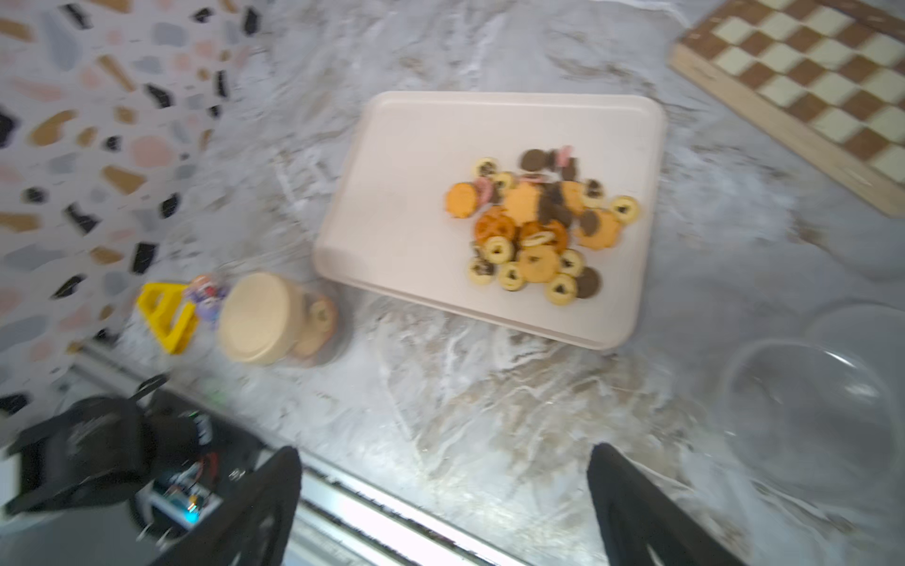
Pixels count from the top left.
Identify the smaller object in real life: the beige lid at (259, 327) or the tray at (391, 246). Return JSON. -> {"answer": "beige lid"}
To get to the wooden chessboard at (802, 63) in this view, which way must the tray at (391, 246) slide, left or right? Return JSON. -> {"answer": "right"}
From the camera's view, to reach the beige lid, which way must the wooden chessboard at (802, 63) travel horizontally? Return JSON. -> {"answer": "left"}
